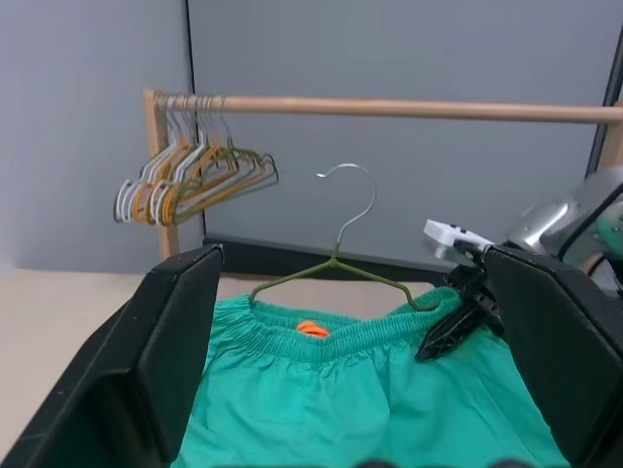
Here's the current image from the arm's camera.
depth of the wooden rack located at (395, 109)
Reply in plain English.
About 617 millimetres.

